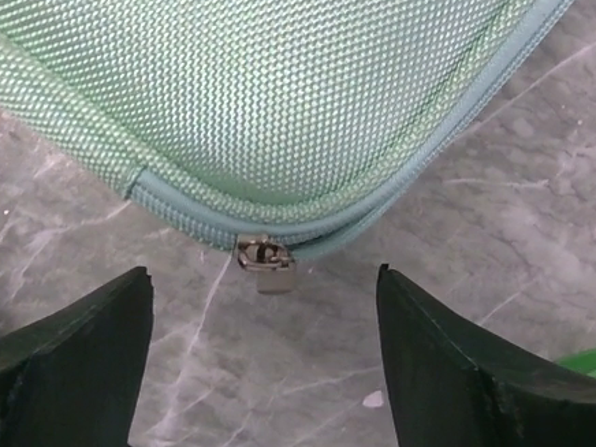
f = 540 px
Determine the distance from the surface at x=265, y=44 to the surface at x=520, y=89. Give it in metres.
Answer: 0.15m
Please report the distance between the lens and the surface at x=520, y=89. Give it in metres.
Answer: 0.22m
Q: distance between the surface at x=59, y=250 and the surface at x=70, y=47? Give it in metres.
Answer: 0.12m
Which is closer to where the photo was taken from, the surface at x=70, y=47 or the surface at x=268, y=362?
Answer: the surface at x=70, y=47
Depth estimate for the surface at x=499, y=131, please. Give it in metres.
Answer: 0.22m
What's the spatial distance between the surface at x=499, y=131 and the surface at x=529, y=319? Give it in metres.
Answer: 0.09m
